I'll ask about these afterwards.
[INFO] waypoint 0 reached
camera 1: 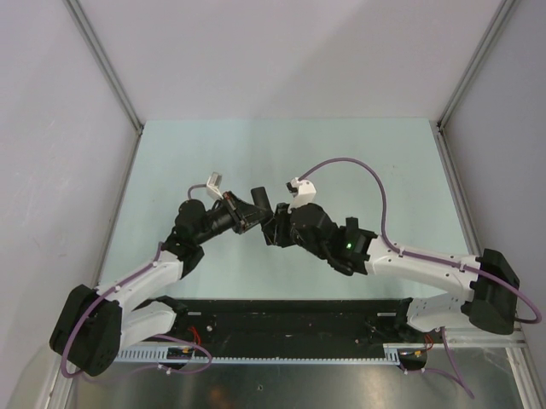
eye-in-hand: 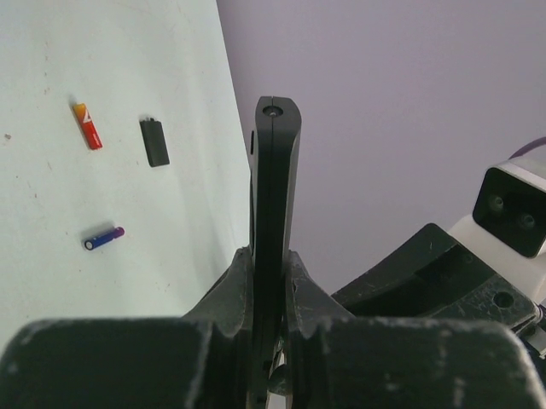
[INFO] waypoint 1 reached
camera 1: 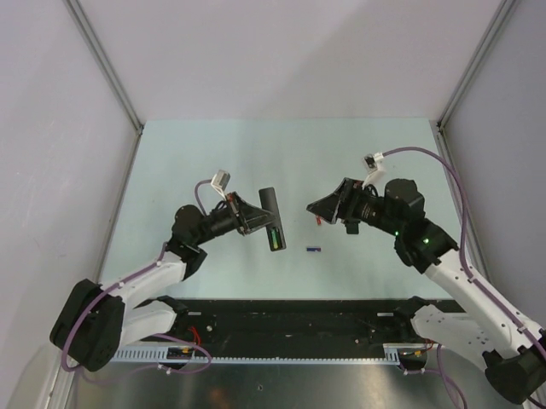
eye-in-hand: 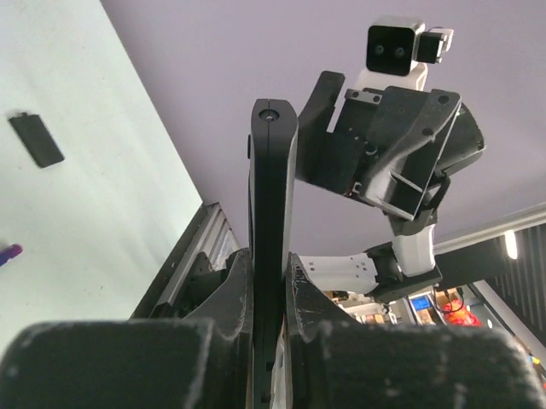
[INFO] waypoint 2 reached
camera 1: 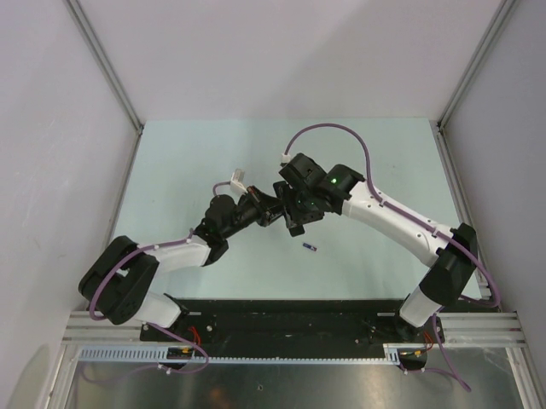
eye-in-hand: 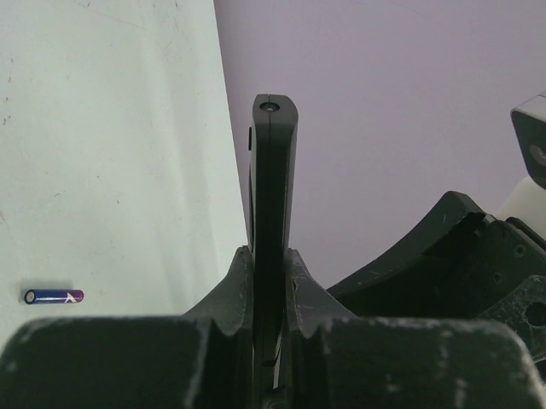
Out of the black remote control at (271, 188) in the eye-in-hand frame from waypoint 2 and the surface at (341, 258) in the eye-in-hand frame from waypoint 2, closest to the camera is the black remote control at (271, 188) in the eye-in-hand frame from waypoint 2.
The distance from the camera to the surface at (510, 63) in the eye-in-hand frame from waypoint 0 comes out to 62.1 centimetres.
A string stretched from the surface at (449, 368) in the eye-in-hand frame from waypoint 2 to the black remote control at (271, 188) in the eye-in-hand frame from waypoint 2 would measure 6.8 centimetres.
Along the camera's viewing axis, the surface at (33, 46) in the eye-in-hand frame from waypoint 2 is 24.7 centimetres out.
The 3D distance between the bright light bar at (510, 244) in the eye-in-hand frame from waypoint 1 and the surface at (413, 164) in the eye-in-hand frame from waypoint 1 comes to 391.3 centimetres.
